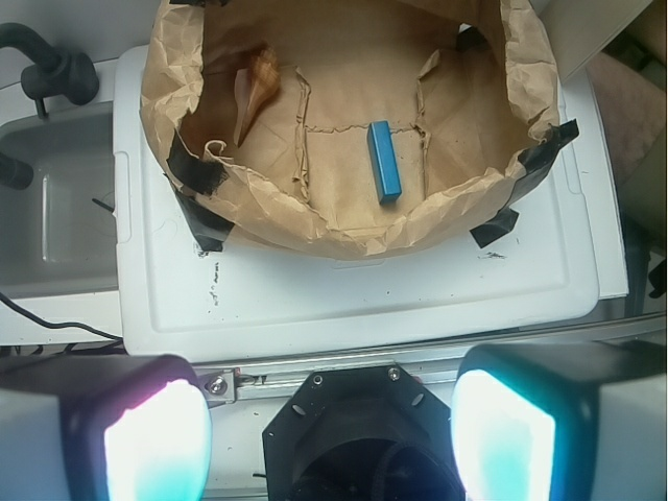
- the brown shell seen at x=253, y=88 distance to camera: 28.5 cm
- the long blue block seen at x=385, y=159 distance to camera: 27.5 cm
- the white worktop seen at x=344, y=297 distance to camera: 28.6 cm
- the surface at x=491, y=283 distance to camera: 28.5 cm
- the surface at x=18, y=267 distance to camera: 31.3 cm
- the surface at x=209, y=312 distance to camera: 28.9 cm
- depth to the surface at x=237, y=132: 29.6 cm
